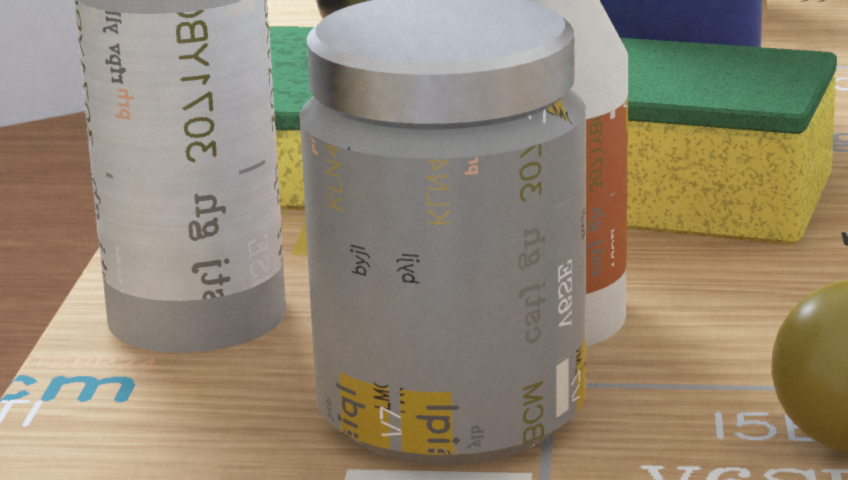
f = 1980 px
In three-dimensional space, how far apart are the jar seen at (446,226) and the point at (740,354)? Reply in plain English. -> Going straight from the jar seen at (446,226) to the point at (740,354) covers 114 mm.
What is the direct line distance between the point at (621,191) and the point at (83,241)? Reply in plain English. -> The vector from the point at (621,191) to the point at (83,241) has a length of 2615 mm.
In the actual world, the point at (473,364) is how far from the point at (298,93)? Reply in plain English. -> The distance of the point at (473,364) from the point at (298,93) is about 196 mm.
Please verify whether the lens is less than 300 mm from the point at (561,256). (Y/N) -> N
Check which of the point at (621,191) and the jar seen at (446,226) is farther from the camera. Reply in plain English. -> Ranking the point at (621,191) and the jar seen at (446,226) by depth, the farther comes out as the point at (621,191).
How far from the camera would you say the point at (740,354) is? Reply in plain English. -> Looking through the camera, the point at (740,354) is about 508 mm away.
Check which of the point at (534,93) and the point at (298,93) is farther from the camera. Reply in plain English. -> Between the point at (534,93) and the point at (298,93), the one lying at greater depth is the point at (298,93).
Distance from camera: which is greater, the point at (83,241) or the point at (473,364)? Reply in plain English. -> Measured from the camera, the farther of the point at (83,241) and the point at (473,364) is the point at (83,241).
